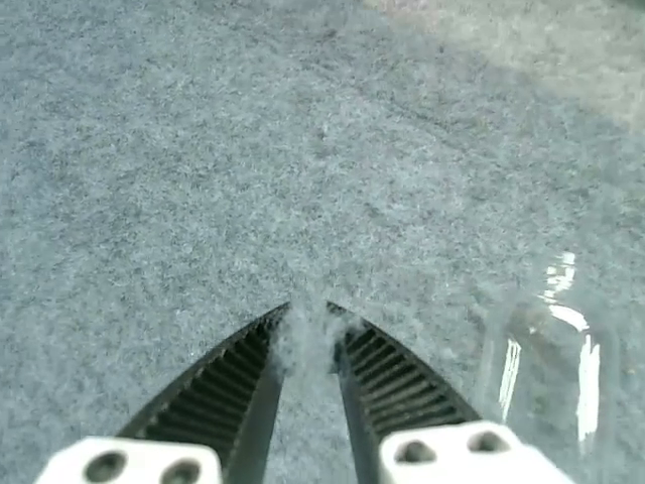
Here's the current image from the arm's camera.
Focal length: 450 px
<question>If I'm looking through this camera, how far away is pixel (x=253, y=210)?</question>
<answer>21.8cm</answer>
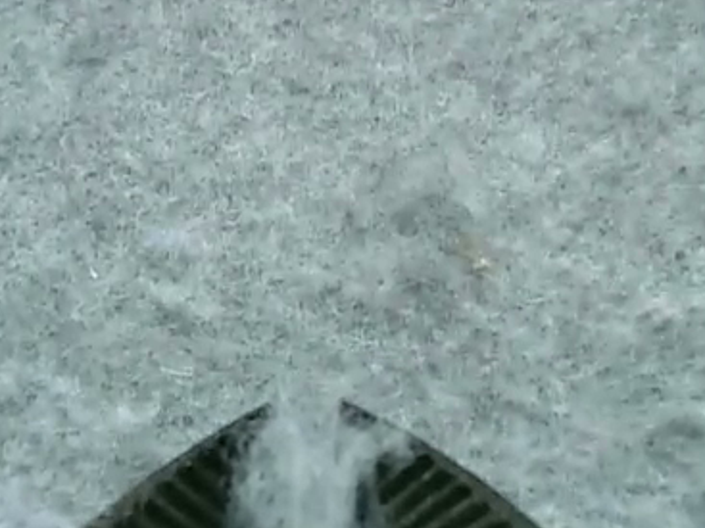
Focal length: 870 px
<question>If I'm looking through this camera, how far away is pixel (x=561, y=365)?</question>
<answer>15.2cm</answer>
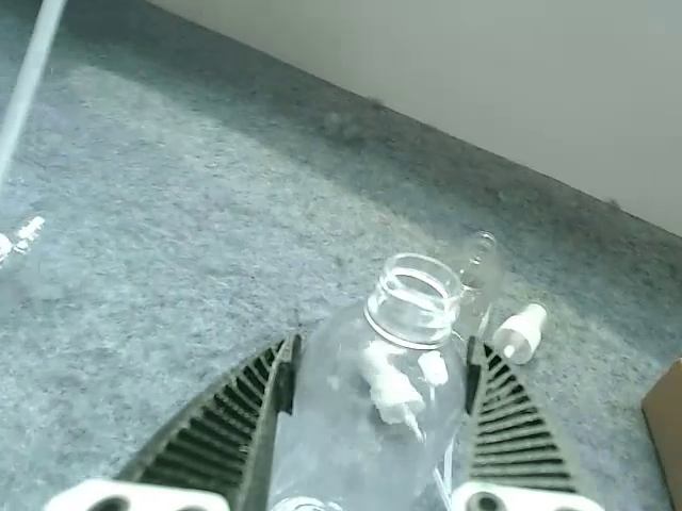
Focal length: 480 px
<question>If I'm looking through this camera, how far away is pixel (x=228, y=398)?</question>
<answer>9.7cm</answer>
